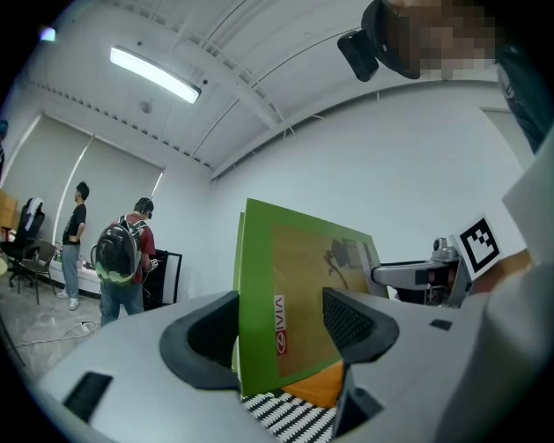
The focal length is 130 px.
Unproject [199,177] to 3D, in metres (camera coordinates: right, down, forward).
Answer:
(-1.608, -0.916, 2.467)

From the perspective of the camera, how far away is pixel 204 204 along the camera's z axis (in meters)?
2.514

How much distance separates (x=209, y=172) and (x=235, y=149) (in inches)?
37.83

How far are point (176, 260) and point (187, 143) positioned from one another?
2.053 meters

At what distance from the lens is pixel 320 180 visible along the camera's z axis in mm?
1105

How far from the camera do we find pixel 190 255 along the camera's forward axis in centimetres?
219.9

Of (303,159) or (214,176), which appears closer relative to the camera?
(303,159)

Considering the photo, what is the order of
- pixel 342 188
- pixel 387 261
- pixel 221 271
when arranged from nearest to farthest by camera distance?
1. pixel 387 261
2. pixel 342 188
3. pixel 221 271

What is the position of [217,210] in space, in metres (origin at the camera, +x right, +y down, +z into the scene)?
(-1.034, -0.186, 2.217)

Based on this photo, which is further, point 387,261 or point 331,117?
point 331,117

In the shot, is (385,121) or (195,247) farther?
(195,247)

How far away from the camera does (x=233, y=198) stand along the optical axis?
1.962 m

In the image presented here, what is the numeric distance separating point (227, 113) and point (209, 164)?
132.9cm

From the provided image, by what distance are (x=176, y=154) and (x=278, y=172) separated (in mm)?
2227

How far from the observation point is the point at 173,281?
1830 mm

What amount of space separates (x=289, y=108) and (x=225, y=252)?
2006 millimetres

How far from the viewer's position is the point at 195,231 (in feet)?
7.663

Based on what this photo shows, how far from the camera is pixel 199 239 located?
2.348m

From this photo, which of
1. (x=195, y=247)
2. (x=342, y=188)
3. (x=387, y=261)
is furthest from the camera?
(x=195, y=247)

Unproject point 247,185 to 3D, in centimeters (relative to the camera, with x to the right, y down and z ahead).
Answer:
(-40.7, -50.6, 180.1)

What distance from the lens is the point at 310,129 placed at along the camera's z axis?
4.333ft

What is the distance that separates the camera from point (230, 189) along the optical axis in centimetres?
212.0

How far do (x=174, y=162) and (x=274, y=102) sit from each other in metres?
2.153
